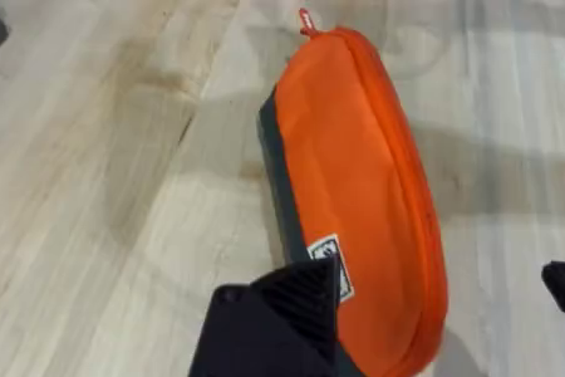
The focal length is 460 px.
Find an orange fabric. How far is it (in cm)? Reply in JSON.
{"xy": [359, 187], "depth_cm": 24.3}
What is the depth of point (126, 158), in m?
0.303
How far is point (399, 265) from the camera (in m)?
0.221
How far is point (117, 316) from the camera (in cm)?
25.2
